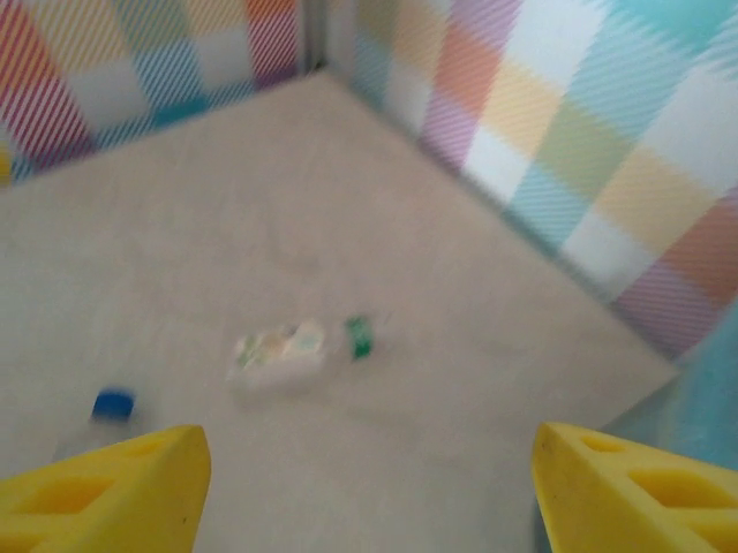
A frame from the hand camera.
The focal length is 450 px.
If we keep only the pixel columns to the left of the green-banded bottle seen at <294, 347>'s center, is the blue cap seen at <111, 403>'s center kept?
yes
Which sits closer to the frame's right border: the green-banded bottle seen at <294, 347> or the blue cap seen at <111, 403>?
the green-banded bottle
